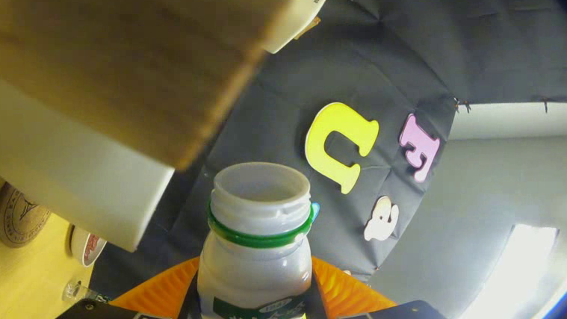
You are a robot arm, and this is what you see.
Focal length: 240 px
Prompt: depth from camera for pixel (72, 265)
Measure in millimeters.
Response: 224 mm.

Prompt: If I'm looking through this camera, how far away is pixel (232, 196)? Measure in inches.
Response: It's 3.2 in away.

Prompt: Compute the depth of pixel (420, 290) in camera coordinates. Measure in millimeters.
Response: It's roughly 1170 mm from the lens.

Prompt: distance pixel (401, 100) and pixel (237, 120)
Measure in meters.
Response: roughly 0.943 m

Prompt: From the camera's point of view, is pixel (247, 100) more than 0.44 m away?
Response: Yes.

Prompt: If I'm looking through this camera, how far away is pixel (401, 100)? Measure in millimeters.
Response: 1214 mm or so.

